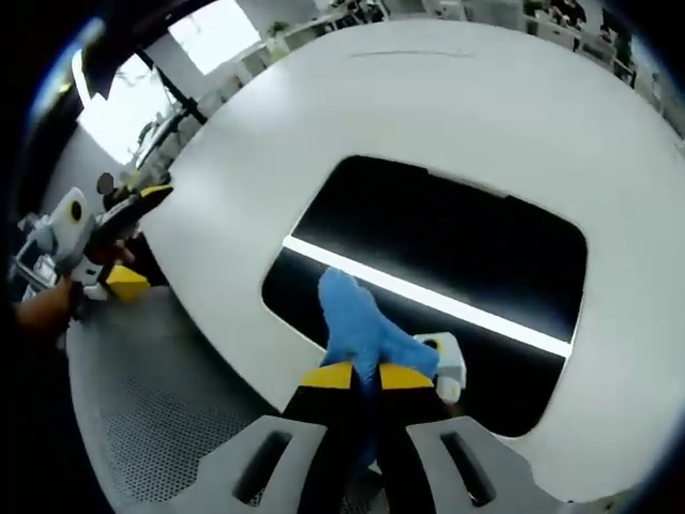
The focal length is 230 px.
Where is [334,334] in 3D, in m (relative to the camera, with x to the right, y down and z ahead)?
(-0.010, 0.039, 0.118)

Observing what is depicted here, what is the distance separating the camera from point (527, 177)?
0.144 metres

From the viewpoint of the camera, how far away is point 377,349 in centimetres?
10.8

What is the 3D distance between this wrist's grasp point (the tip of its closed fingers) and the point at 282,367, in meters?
0.073

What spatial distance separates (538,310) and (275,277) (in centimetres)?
19.6

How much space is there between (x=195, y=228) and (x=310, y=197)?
0.195m

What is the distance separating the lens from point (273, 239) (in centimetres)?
19.9

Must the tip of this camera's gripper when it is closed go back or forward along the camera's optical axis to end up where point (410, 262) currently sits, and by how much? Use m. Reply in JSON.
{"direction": "forward", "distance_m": 0.019}

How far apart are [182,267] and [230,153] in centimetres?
20.7

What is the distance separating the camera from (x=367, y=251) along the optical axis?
160 millimetres

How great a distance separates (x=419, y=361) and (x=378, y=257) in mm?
75

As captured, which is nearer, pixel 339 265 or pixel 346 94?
pixel 339 265

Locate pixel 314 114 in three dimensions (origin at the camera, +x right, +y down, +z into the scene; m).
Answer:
(-0.057, -0.213, 0.273)

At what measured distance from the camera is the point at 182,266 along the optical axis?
0.798 ft

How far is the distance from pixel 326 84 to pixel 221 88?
14.643ft

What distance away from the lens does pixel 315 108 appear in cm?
28.1

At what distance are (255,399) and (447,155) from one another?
0.267 metres

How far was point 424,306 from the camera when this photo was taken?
0.437ft

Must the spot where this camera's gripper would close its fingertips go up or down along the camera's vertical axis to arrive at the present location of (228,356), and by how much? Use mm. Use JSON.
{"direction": "down", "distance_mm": 30}

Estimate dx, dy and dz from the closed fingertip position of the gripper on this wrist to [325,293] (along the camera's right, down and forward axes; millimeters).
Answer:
(-27, -37, 2)

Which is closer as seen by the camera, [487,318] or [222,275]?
[487,318]

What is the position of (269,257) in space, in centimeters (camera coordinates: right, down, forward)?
(-7.5, -0.4, 19.3)

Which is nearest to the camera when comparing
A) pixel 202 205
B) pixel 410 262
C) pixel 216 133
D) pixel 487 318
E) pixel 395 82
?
pixel 487 318

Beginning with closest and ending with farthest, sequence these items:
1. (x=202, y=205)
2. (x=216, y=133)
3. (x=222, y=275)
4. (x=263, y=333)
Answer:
(x=263, y=333) < (x=222, y=275) < (x=202, y=205) < (x=216, y=133)

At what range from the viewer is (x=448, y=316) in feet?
0.413

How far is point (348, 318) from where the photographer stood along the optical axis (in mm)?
121

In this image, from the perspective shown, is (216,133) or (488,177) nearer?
(488,177)
